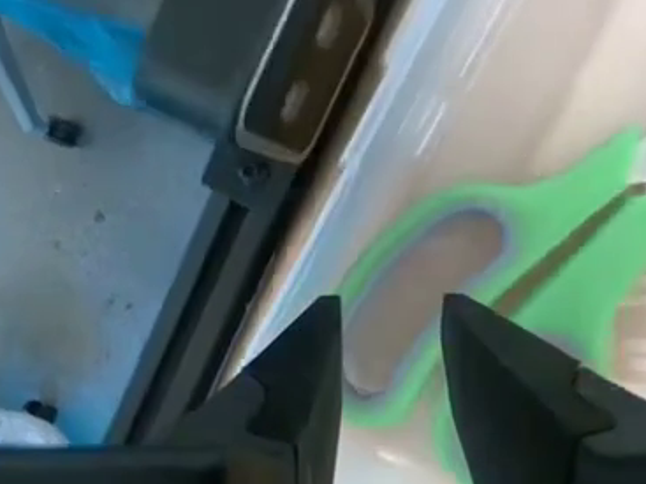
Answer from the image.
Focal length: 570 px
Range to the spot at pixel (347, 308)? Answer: 151 mm
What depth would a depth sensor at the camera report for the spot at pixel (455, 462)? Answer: 146 mm
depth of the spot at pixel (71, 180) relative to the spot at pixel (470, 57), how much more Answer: 936 mm
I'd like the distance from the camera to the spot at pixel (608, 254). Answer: 133 mm
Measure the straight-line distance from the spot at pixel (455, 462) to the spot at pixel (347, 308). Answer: 47 mm
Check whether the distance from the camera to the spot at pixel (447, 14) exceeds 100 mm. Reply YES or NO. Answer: YES
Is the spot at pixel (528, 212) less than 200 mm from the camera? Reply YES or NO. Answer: YES
